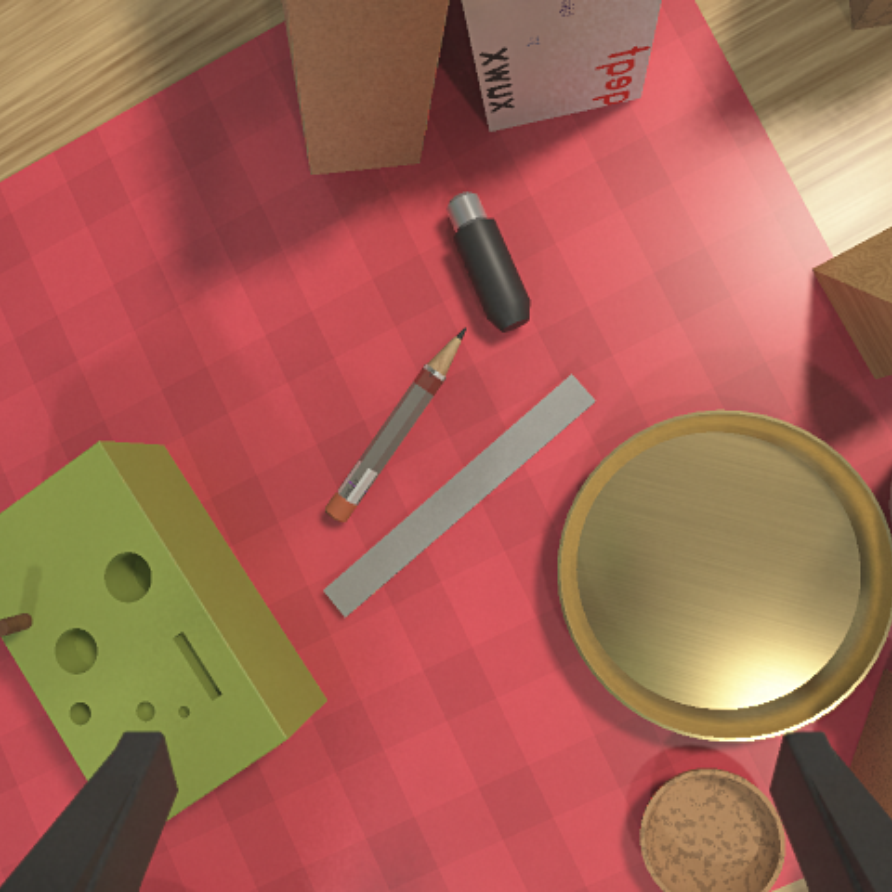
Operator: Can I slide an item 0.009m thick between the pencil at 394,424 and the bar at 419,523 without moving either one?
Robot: Yes.
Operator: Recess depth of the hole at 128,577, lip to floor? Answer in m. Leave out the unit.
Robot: 0.020
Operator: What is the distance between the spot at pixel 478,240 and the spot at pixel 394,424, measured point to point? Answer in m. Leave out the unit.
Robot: 0.078
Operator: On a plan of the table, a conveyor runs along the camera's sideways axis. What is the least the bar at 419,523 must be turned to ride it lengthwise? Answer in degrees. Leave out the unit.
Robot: 41
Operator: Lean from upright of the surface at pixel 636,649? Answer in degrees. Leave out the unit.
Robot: 90
